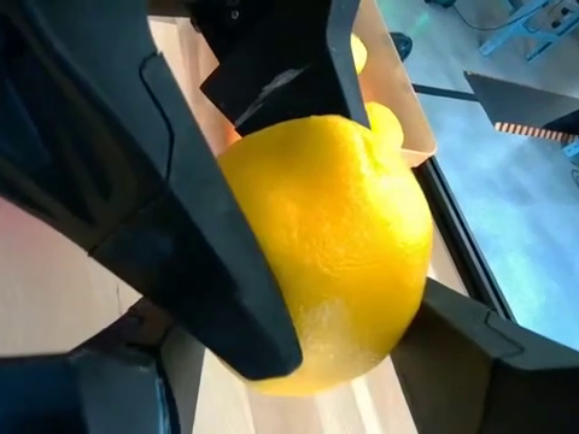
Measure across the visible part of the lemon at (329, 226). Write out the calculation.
Real size: about 5.3 cm
Edge pixels: (314, 117), (352, 377)
Apparent size = sqrt((352 - 314)^2 + (377 - 117)^2) = 263 px
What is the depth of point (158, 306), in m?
0.074
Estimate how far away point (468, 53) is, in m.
2.657
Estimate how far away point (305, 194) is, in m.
0.072
